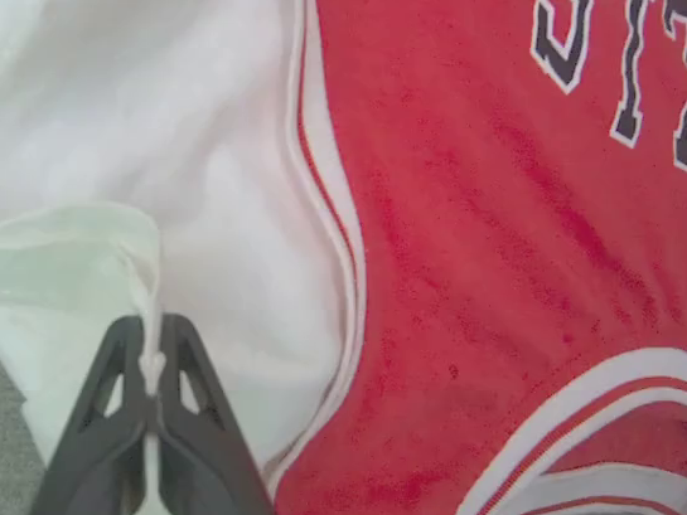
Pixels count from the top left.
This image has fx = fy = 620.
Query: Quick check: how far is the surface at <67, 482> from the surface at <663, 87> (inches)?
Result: roughly 9.6 inches
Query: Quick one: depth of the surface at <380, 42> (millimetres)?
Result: roughly 171 millimetres
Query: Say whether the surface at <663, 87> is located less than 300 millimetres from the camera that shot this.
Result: yes
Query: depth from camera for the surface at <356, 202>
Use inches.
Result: roughly 6.5 inches
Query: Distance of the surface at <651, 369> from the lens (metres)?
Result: roughly 0.237 metres
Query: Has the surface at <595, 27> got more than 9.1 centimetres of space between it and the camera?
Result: yes
